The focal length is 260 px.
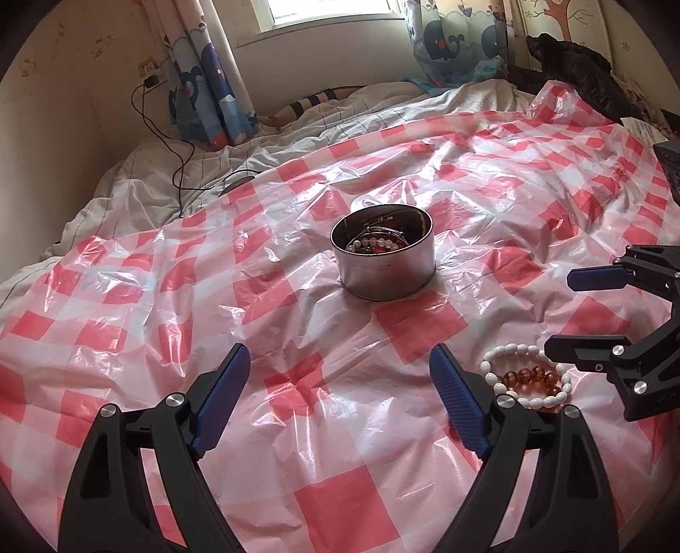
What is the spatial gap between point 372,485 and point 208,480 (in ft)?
0.364

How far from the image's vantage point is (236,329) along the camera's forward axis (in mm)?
222

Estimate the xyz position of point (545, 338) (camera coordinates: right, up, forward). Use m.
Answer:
(0.163, -0.048, 0.155)

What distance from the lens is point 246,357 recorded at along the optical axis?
11.3 centimetres

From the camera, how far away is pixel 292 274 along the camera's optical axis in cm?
26.9

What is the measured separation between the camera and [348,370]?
0.183 metres

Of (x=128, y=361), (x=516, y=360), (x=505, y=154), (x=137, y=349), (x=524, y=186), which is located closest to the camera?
(x=516, y=360)

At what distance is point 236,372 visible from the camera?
0.324ft

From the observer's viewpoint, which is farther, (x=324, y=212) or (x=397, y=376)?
(x=324, y=212)

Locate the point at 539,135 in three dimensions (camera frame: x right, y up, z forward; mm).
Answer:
(508, 357, 442)

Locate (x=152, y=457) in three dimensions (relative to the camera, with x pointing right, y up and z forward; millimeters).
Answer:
(-157, -152, 139)

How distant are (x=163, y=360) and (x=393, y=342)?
22.4 cm

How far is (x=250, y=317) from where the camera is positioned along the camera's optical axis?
0.753ft

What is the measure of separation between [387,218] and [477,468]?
0.248 m

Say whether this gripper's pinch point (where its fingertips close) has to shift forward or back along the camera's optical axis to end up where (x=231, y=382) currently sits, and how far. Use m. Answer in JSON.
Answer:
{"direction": "back", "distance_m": 0.037}

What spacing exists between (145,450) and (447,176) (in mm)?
520

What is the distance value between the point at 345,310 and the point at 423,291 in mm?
70

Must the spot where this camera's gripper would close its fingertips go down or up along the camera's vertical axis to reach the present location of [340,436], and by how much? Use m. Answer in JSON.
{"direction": "down", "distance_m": 0.068}

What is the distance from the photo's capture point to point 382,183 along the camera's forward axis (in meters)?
0.385

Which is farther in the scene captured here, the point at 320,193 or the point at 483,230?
the point at 320,193

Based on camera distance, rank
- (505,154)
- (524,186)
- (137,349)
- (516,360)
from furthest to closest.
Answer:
(505,154) → (524,186) → (137,349) → (516,360)

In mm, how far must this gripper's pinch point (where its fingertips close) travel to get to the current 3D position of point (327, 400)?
67

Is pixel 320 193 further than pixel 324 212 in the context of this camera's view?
Yes

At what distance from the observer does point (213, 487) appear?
4.76 inches

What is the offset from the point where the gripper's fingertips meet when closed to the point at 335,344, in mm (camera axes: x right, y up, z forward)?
(-2, -19, 77)

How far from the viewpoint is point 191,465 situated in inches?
1.75

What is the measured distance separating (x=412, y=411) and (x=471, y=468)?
2.33 inches
